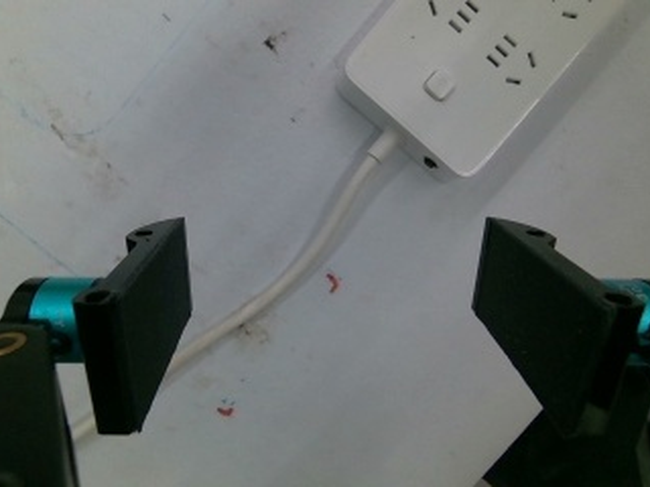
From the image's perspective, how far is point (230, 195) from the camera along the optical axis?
0.24 m

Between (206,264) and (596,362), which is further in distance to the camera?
(206,264)

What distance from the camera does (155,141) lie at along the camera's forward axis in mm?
237

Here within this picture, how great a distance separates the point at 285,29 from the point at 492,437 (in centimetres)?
26.5

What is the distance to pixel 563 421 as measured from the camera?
8.3 cm

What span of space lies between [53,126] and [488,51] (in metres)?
0.23

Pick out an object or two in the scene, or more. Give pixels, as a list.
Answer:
- cord (311, 252)

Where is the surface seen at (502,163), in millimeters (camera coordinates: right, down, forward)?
(102, -46, 261)

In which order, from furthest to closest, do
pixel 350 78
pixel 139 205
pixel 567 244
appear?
pixel 567 244
pixel 139 205
pixel 350 78

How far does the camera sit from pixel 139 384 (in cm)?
7.7

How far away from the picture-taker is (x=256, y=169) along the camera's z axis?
9.59 inches

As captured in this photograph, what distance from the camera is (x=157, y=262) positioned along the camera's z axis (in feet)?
0.29

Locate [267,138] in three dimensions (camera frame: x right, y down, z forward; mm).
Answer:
(-33, -58, 243)

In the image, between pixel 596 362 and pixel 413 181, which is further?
pixel 413 181

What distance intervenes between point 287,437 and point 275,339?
58 millimetres

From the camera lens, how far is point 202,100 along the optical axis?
23.9 cm

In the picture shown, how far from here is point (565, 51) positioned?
0.757ft

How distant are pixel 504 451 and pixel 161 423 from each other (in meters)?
0.20
